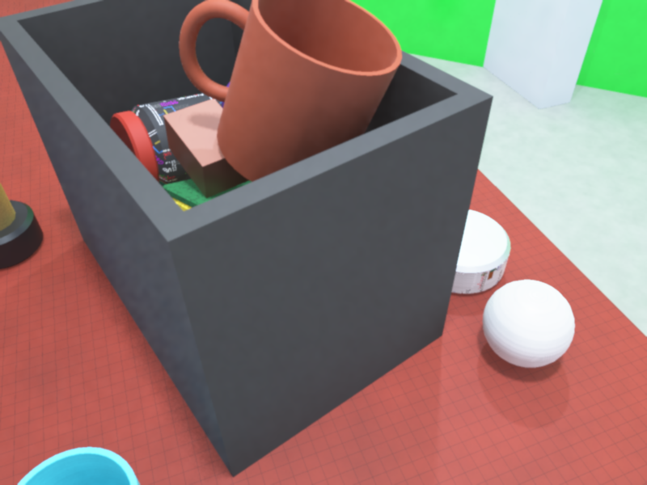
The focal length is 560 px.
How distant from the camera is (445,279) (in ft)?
1.349

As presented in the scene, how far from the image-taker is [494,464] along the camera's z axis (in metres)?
0.386

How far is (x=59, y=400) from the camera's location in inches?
16.82

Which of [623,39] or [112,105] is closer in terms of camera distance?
[112,105]

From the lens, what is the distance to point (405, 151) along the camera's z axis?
0.296 meters

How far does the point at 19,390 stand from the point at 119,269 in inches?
5.05

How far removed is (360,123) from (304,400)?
18.9 centimetres

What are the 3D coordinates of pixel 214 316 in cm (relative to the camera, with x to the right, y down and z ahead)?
(-5.4, 3.7, 27.6)

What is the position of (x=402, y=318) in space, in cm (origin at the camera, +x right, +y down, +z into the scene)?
(5.7, 5.5, 40.4)

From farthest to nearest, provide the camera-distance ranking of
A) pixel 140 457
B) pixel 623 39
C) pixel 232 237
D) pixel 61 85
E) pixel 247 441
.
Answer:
pixel 623 39, pixel 140 457, pixel 247 441, pixel 61 85, pixel 232 237

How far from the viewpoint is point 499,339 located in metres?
0.417

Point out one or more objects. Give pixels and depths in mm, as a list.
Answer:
- mug (290, 86): 301 mm
- block (200, 147): 371 mm
- ball (528, 323): 402 mm

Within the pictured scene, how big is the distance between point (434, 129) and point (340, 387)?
20.2 cm

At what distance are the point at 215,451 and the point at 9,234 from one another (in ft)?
0.947

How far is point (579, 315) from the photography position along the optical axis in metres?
0.481

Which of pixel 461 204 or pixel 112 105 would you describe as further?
pixel 112 105

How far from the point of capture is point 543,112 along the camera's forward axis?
90.38 inches

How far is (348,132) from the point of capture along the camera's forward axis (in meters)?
0.331
